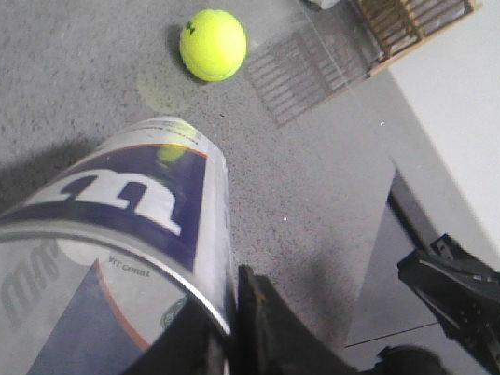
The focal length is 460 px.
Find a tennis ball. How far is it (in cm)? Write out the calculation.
Position in the image: (213, 46)
Edge pixels: (180, 45), (245, 45)
Size in the image = 245 - 180 = 65 px
Actual size ~ 6.3 cm
Distance from the camera = focal length * actual size / size in the image = 460 * 6.3 / 65 = 44.6 cm
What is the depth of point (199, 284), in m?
0.098
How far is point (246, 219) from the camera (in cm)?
43.5
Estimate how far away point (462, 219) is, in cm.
126.2
